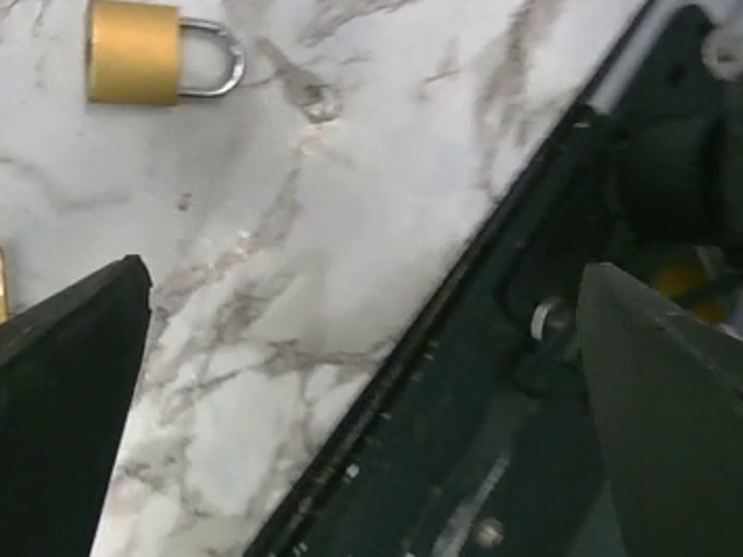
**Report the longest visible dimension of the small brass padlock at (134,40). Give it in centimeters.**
6.1 centimeters

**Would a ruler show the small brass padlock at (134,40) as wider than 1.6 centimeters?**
yes

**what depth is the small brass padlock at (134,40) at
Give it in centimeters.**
28.9 centimeters

